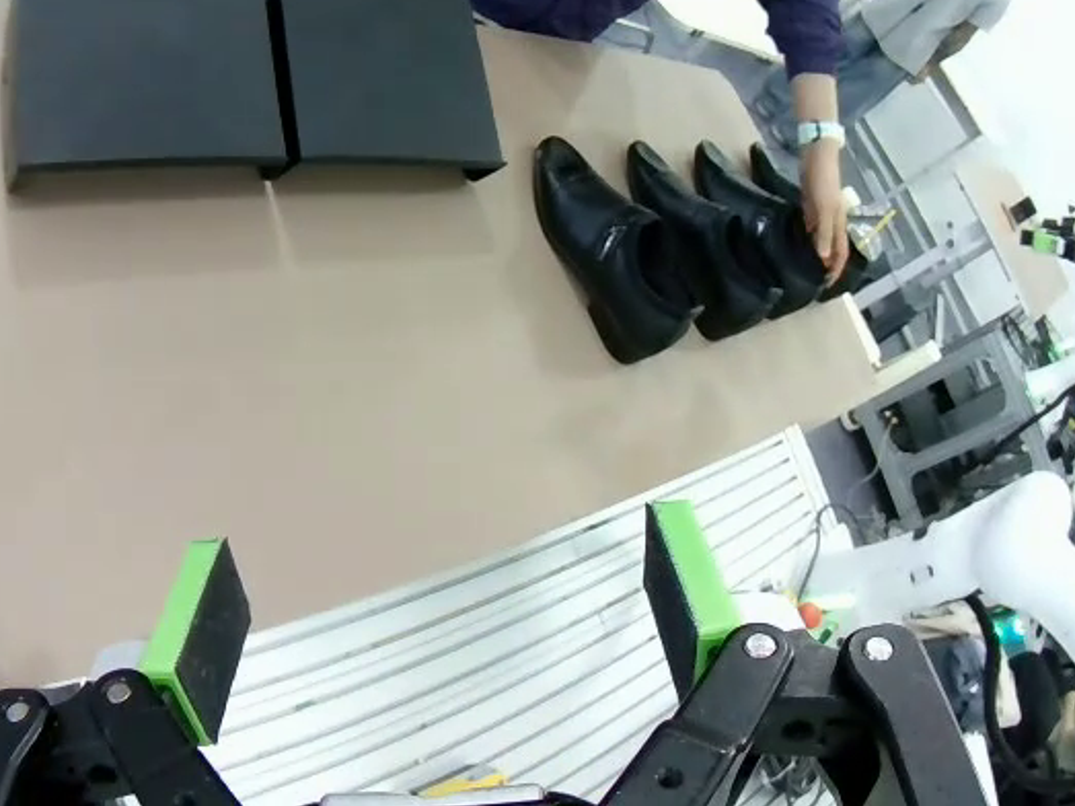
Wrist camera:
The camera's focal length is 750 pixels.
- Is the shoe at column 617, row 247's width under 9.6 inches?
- Yes.
